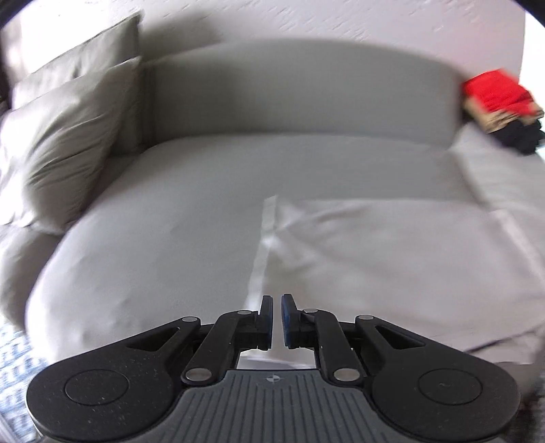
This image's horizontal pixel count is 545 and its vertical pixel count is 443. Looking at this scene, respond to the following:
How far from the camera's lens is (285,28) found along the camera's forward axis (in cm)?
53.3

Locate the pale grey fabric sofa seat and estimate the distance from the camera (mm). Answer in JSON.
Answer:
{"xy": [163, 218], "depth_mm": 362}

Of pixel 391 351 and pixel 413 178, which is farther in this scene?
pixel 413 178

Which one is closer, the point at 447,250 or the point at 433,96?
the point at 447,250

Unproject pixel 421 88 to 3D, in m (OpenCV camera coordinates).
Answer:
(0.366, -0.381, 0.469)

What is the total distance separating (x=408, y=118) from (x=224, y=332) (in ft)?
2.103

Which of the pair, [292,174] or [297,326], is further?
[292,174]

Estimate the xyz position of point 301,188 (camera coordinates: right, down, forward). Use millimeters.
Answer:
(42, -84, 394)

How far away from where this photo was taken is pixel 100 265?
0.294m

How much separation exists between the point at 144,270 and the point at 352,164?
388 millimetres

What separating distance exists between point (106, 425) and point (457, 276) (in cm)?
33.7

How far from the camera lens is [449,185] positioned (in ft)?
1.296

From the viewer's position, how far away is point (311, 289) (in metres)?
0.248

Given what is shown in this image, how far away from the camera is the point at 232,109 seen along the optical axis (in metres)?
0.580

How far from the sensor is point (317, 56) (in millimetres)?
490

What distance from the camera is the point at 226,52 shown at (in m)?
0.520

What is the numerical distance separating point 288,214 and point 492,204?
1.359 ft

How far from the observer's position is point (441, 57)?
477mm
